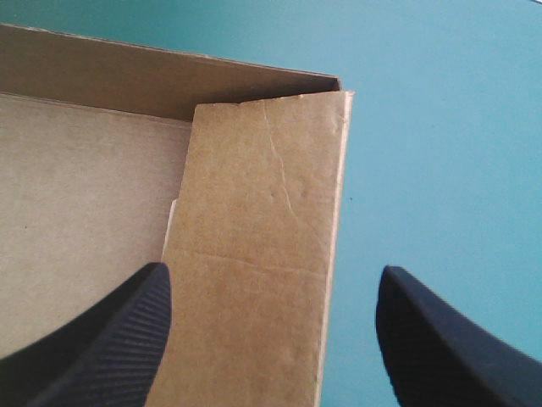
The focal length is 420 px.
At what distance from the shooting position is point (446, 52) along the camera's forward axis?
333 millimetres

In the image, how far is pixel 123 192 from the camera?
286 millimetres

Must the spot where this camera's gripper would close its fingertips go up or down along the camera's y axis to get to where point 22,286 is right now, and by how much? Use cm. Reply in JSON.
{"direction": "down", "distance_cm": 3.3}

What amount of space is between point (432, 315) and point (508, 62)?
1.034 ft

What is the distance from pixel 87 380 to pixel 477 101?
1.096 ft

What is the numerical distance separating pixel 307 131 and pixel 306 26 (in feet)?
0.537

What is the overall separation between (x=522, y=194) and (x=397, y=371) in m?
0.264

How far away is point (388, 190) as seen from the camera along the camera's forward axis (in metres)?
0.308

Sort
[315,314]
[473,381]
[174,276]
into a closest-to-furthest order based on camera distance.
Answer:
[473,381], [315,314], [174,276]

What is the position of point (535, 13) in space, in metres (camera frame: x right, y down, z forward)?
(0.218, -0.139, 0.346)

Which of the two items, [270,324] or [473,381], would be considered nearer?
[473,381]

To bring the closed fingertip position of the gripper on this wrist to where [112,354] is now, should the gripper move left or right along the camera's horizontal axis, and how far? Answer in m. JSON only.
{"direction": "left", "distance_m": 0.032}

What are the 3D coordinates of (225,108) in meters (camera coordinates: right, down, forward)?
(-0.025, -0.043, 0.238)

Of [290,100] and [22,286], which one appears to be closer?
[290,100]

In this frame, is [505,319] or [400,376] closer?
[400,376]

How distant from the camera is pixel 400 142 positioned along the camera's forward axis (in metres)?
0.316

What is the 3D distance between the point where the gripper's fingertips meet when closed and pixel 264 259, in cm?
7.2

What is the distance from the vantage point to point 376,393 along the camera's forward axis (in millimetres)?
278

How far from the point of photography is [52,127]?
29.0cm

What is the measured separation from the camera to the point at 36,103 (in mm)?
293

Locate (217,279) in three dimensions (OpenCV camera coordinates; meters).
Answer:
(-0.026, 0.047, 0.206)

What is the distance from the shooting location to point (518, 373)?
0.070 meters

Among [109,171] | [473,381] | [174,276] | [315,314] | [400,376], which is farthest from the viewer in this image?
[109,171]

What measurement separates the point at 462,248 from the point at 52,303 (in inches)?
11.08

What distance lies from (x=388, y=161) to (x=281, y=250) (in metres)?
0.154

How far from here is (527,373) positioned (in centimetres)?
7.0

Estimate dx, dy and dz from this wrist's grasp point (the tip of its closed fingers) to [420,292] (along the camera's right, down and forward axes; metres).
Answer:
(0.035, -0.006, -0.021)
